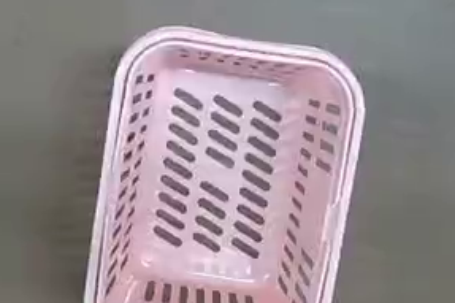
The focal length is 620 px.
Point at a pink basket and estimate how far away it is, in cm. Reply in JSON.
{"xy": [235, 132], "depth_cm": 63.7}
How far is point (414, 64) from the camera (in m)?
0.634
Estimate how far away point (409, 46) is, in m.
0.632
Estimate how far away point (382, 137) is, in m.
0.640
